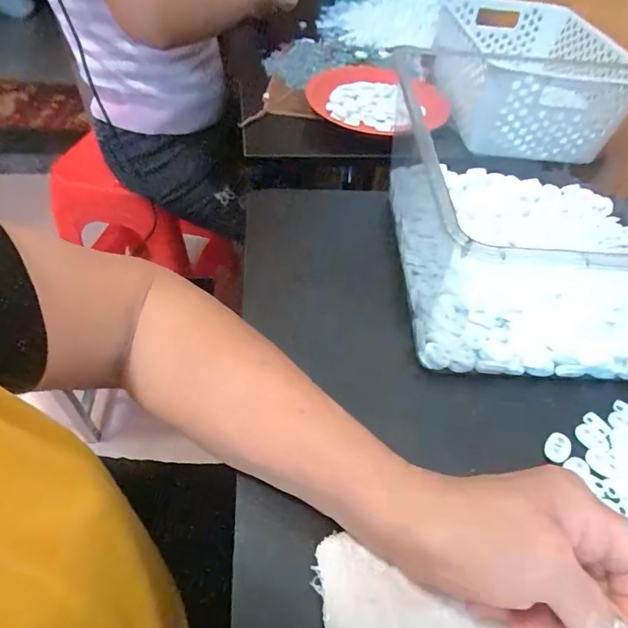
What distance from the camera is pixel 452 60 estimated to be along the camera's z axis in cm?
68.5

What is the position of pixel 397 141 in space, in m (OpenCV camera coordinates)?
(0.106, -0.219, 0.547)

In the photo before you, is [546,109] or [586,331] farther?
[546,109]

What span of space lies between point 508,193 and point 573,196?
0.086m

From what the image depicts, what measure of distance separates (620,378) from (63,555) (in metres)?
0.393

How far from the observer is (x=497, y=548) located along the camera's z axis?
0.180 metres

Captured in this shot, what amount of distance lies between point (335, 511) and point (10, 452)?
159 millimetres

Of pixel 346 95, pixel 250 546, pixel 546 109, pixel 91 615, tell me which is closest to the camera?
pixel 91 615

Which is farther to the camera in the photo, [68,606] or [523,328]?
[523,328]

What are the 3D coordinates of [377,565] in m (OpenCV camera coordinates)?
(0.035, 0.138, 0.236)

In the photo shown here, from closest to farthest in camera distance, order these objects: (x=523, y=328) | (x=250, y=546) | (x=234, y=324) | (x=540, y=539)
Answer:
(x=540, y=539), (x=250, y=546), (x=234, y=324), (x=523, y=328)

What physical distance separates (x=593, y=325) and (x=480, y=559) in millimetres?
262

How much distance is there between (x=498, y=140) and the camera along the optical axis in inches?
21.66

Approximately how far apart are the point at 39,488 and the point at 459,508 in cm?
19.2

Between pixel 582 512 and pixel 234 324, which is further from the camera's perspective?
pixel 234 324

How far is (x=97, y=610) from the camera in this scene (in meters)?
0.207

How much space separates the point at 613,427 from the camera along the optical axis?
320 mm

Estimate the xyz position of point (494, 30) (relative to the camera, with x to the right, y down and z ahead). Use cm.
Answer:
(30.5, -47.7, 72.6)

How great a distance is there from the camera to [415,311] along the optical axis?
0.359 metres

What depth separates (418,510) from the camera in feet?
0.655

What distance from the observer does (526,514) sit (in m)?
0.186

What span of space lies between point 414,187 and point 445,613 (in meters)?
0.376

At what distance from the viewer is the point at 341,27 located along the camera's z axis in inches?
32.65
